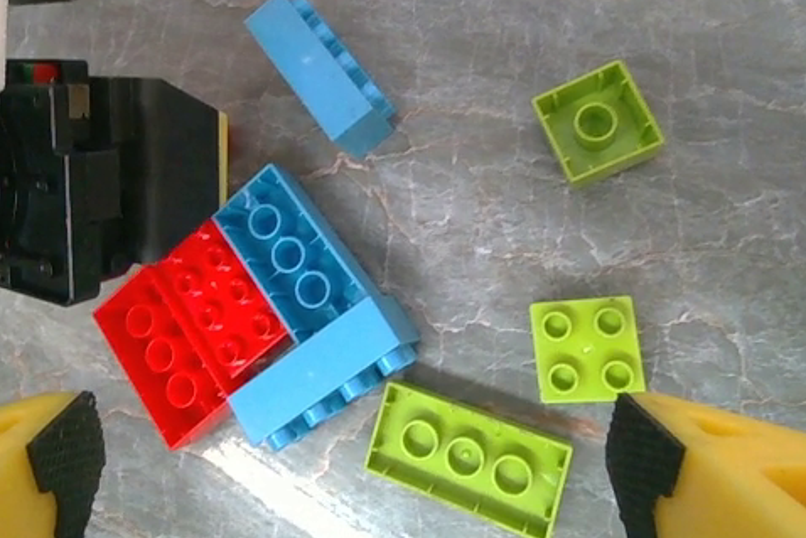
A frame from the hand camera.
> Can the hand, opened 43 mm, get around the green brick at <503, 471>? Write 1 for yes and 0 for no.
1
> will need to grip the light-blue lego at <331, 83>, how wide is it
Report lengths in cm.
2.5 cm
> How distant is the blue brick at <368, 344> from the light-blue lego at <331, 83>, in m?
Approximately 0.093 m.
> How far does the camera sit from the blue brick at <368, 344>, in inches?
Depth: 8.5 in.
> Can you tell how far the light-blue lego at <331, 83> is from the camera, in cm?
24.0 cm from the camera.
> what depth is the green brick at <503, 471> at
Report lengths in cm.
It's roughly 21.8 cm from the lens.
